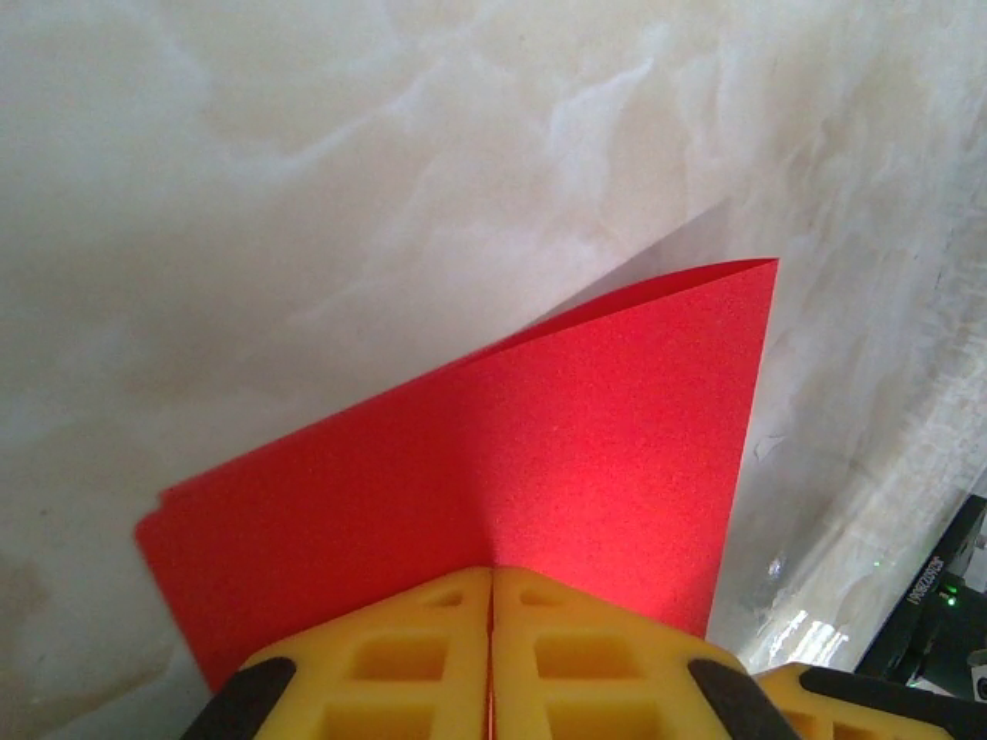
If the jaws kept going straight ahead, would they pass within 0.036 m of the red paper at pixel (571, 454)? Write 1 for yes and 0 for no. 1
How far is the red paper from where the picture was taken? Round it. Around 0.09 m.
